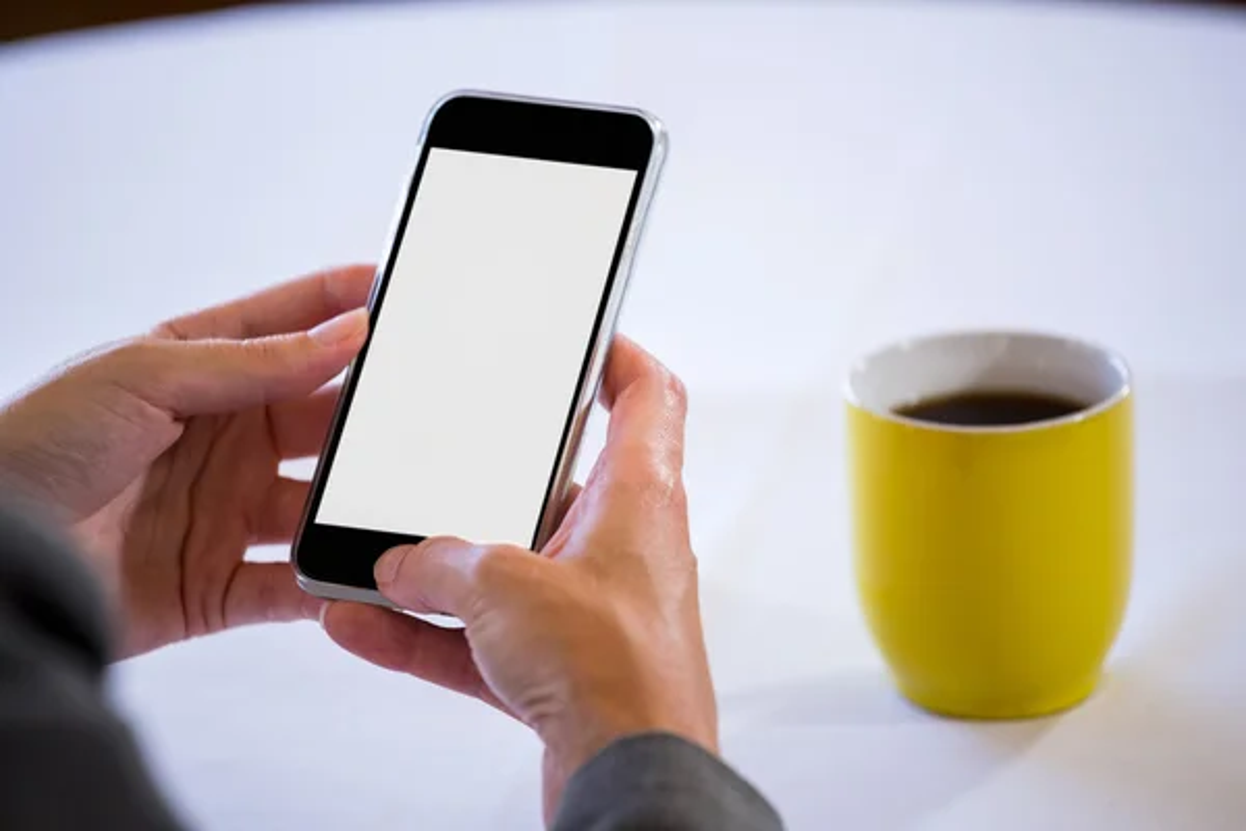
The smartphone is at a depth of 70.4 cm.
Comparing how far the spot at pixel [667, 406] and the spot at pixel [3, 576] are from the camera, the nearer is the spot at pixel [3, 576].
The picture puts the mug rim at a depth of 72.3 cm.
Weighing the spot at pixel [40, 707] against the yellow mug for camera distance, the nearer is the spot at pixel [40, 707].
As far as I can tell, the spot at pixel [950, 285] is 93.9 cm from the camera.
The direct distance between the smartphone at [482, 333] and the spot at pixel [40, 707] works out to 29.5 cm.
